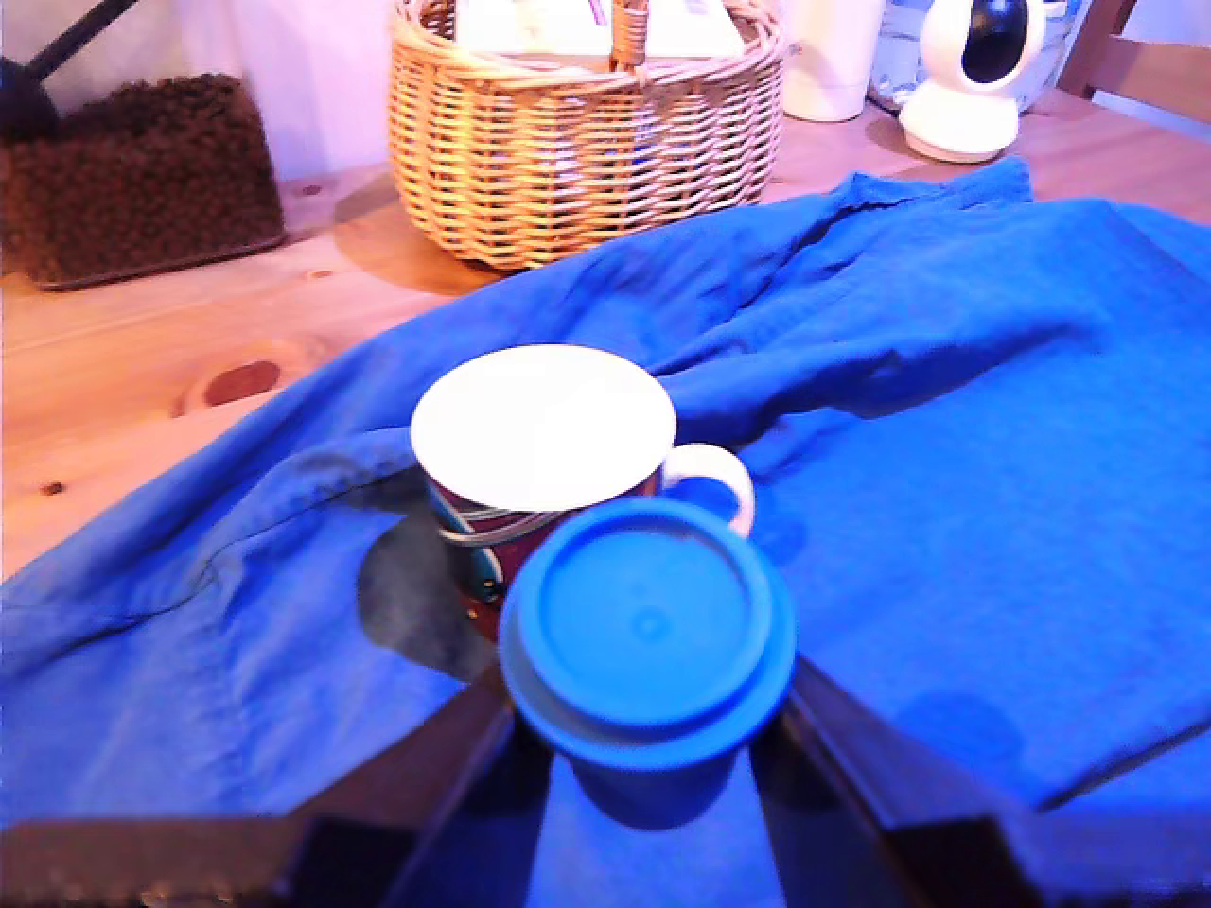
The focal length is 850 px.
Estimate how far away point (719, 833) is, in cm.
24.3
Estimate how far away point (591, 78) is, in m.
0.391
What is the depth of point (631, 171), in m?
0.426
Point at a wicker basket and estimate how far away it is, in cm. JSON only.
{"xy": [526, 161], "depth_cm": 41.9}
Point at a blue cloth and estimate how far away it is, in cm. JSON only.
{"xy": [952, 377], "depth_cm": 39.0}
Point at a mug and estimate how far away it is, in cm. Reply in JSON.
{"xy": [540, 434], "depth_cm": 26.0}
